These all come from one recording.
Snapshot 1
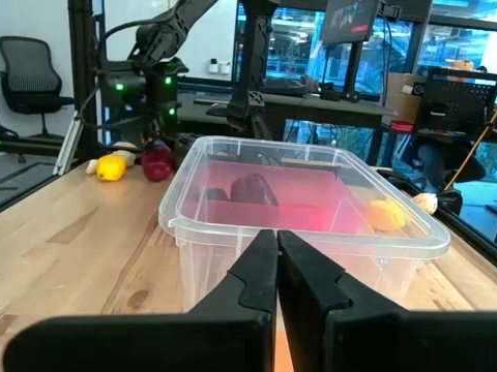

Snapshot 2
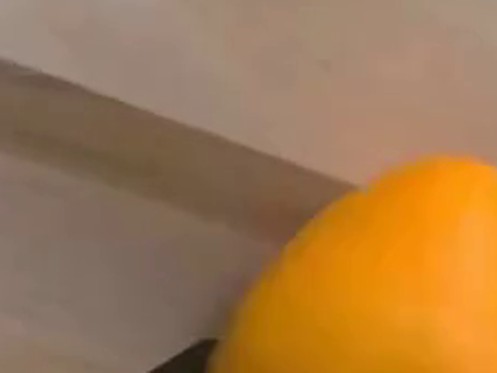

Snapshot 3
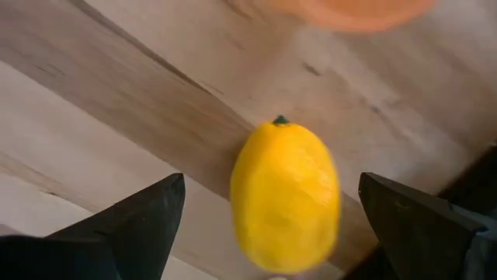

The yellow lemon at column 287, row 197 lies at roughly 10 centimetres from the camera.
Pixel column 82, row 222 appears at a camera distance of 6 centimetres.
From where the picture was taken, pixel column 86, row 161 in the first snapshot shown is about 75 centimetres away.
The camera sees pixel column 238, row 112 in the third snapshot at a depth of 13 centimetres.
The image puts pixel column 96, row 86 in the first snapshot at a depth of 56 centimetres.
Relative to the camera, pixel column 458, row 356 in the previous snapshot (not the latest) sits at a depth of 8 centimetres.
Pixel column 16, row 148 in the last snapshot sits 13 centimetres from the camera.
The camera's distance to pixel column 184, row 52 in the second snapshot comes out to 10 centimetres.
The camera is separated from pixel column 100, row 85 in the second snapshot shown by 10 centimetres.
